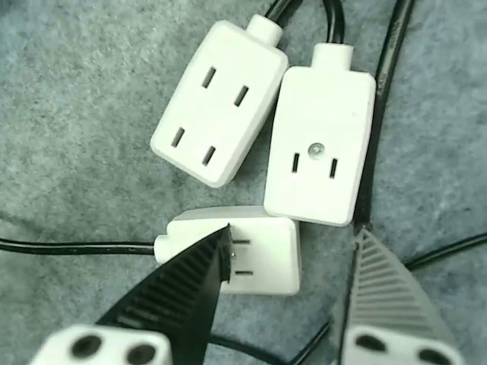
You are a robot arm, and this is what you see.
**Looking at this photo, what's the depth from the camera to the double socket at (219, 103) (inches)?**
4.1 in

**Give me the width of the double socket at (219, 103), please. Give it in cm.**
2.9 cm

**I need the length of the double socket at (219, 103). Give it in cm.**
5.3 cm

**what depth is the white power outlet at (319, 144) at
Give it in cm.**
10.5 cm

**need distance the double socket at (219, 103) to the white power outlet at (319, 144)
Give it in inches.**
1.3 in

